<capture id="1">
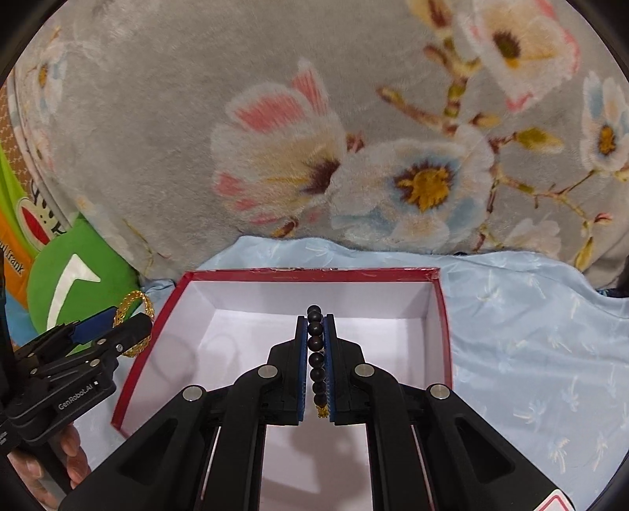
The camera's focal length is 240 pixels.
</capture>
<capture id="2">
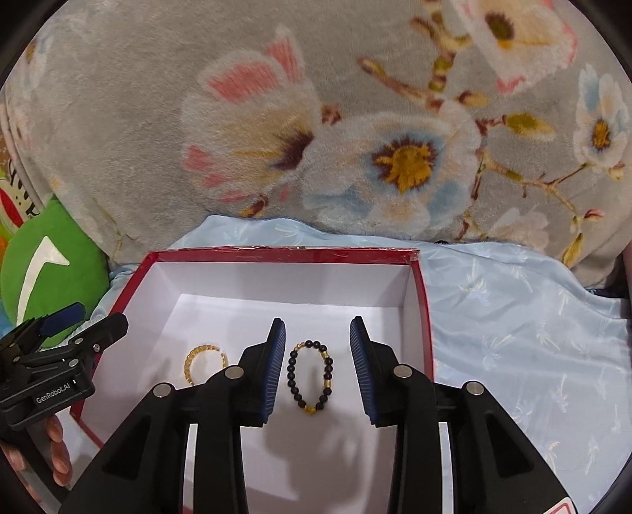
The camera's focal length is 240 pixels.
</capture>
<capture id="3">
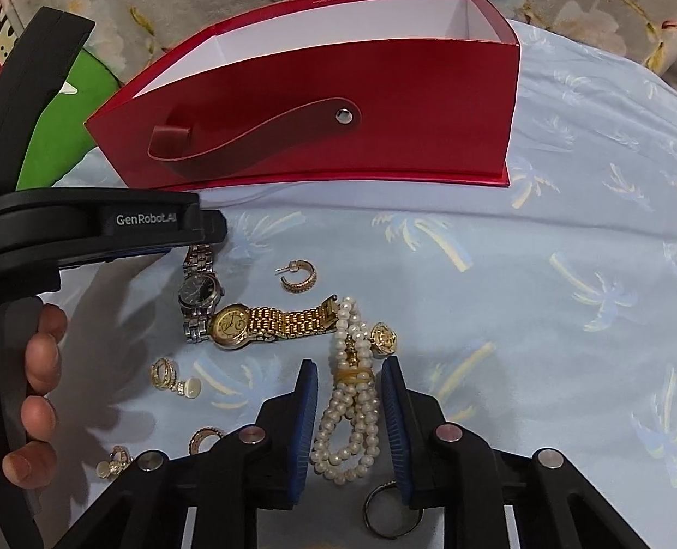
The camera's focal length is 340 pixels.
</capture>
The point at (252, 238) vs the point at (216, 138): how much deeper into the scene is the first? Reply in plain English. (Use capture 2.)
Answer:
The point at (252, 238) is 94 mm farther back.
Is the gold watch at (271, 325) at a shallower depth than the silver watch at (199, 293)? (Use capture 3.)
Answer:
yes
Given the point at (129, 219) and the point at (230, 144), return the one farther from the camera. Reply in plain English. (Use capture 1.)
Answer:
The point at (129, 219) lies farther out.
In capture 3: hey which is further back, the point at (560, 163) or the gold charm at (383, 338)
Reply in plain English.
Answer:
The point at (560, 163) is the more distant one.
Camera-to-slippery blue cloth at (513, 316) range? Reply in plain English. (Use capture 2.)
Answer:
Roughly 219 mm.
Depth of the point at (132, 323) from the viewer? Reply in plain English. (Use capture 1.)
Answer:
131 mm from the camera.
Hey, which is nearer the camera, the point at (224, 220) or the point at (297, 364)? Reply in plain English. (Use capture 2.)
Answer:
The point at (297, 364).
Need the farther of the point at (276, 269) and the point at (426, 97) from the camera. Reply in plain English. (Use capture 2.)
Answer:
It would be the point at (276, 269).
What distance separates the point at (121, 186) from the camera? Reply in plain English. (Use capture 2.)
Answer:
About 267 mm from the camera.
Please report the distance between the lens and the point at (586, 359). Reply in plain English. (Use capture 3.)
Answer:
I'd estimate 111 mm.
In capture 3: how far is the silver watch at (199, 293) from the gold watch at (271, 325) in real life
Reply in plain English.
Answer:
Approximately 52 mm.
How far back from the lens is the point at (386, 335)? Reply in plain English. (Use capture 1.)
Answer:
Its depth is about 273 mm.
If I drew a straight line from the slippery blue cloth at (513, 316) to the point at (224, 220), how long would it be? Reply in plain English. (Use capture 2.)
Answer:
Around 394 mm, point to point.
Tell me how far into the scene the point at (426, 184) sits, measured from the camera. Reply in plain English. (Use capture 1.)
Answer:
The depth is 245 mm.
